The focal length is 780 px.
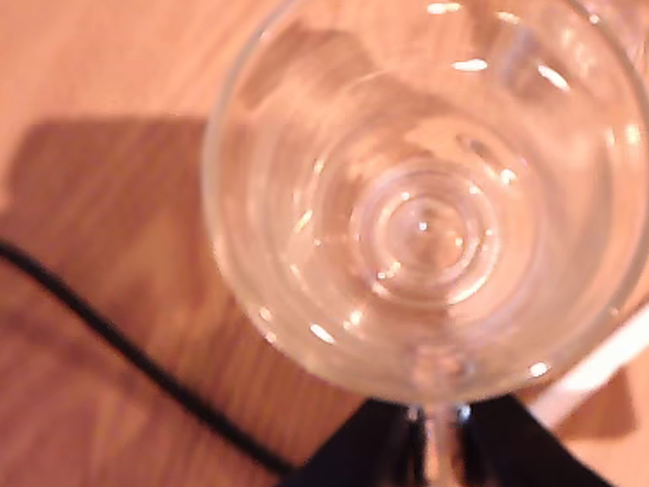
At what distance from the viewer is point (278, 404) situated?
0.216 meters

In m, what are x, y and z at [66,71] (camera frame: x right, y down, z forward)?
(-0.076, -0.051, 0.244)

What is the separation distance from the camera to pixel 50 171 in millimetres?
236

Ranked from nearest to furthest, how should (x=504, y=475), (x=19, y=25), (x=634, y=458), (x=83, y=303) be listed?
(x=504, y=475) → (x=634, y=458) → (x=83, y=303) → (x=19, y=25)

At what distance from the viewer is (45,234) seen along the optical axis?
23.2 cm

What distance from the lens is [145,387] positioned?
0.720ft

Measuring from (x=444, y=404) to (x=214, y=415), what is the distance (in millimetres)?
119

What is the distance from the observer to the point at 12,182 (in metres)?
0.236

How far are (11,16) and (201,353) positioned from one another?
120 mm

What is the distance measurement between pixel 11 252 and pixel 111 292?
30mm

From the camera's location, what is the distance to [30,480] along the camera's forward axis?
216mm

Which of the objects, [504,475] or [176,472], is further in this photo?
[176,472]

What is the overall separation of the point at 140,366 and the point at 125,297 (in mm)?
20

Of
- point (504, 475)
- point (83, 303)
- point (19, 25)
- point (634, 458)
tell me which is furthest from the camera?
point (19, 25)

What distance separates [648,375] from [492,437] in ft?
0.424

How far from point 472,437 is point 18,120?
18.3 cm

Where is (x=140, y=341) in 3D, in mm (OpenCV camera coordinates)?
(-50, 27, 222)

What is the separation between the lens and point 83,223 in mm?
232

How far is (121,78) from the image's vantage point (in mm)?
242

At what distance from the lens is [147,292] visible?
22.6 centimetres

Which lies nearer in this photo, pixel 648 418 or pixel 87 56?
pixel 648 418

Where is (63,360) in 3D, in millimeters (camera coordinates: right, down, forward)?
(-70, 31, 223)

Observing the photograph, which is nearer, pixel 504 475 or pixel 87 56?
pixel 504 475
